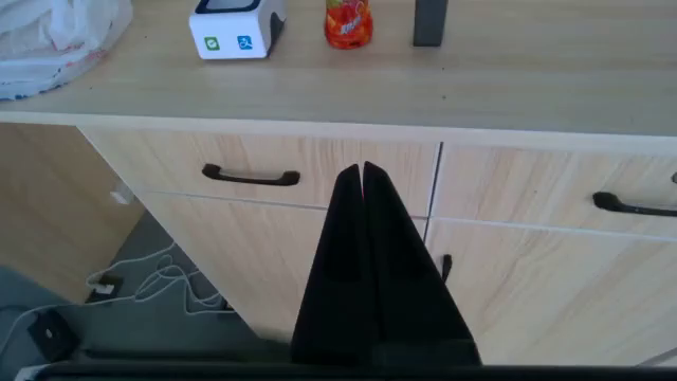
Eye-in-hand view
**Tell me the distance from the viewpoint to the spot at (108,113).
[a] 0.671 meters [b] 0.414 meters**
b

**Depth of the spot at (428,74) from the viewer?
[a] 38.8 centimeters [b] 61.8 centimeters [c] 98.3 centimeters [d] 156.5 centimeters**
a

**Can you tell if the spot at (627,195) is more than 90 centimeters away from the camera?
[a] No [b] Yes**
a

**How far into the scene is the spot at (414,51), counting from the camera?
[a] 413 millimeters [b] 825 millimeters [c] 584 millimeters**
a

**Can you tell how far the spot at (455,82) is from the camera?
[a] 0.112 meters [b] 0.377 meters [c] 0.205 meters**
b

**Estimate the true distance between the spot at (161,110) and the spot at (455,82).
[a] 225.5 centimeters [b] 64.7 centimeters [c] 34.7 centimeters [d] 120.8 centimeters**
c

